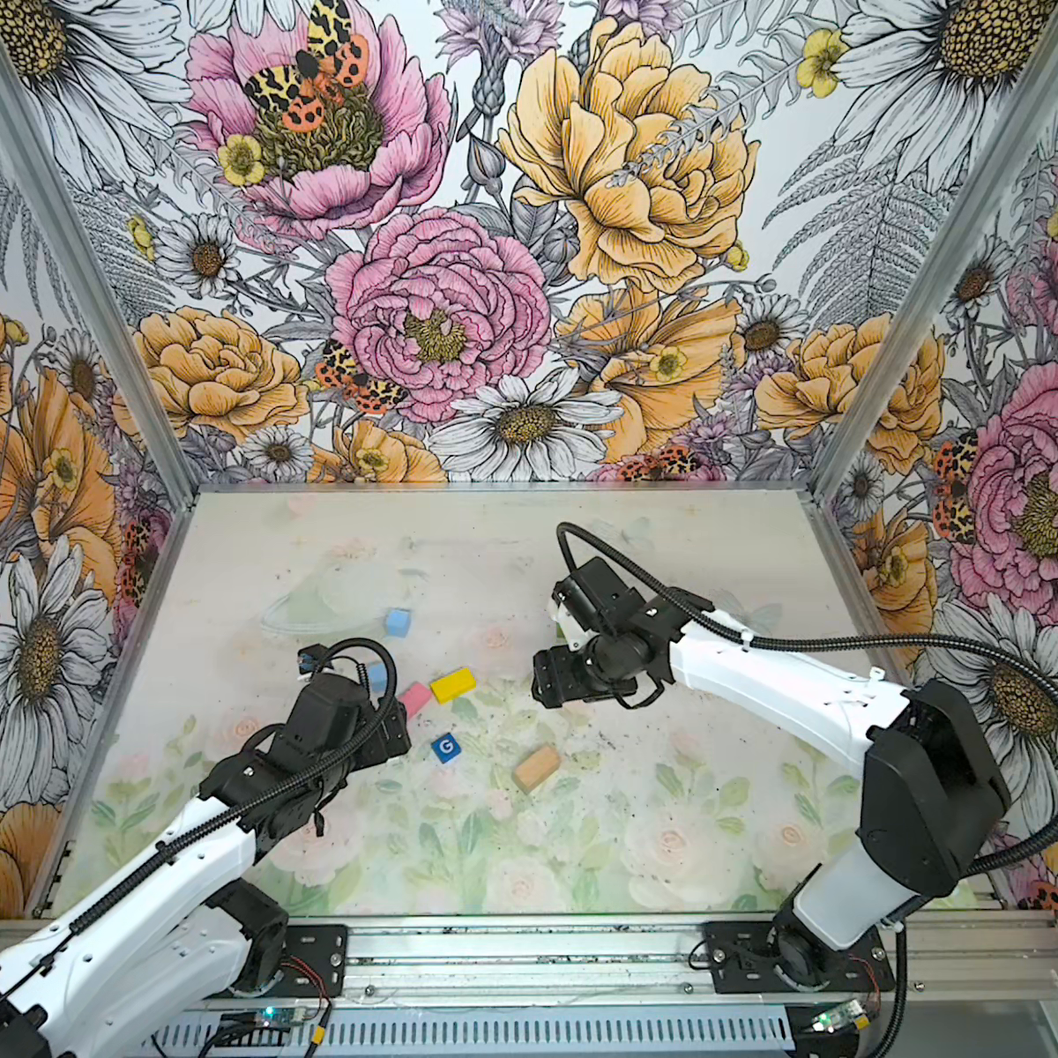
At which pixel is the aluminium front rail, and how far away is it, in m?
(621, 969), 0.758 m
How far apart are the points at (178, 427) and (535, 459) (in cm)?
63.5
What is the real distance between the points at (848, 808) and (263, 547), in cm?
96.0
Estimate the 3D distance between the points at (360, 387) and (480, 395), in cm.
20.2
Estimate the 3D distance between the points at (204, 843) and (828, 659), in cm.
51.8
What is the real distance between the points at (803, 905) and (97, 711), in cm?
95.8
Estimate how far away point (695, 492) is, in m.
1.27
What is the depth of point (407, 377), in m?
1.10
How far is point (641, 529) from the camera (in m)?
1.20
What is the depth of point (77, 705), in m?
0.94
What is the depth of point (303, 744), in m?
0.62
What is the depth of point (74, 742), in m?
0.94
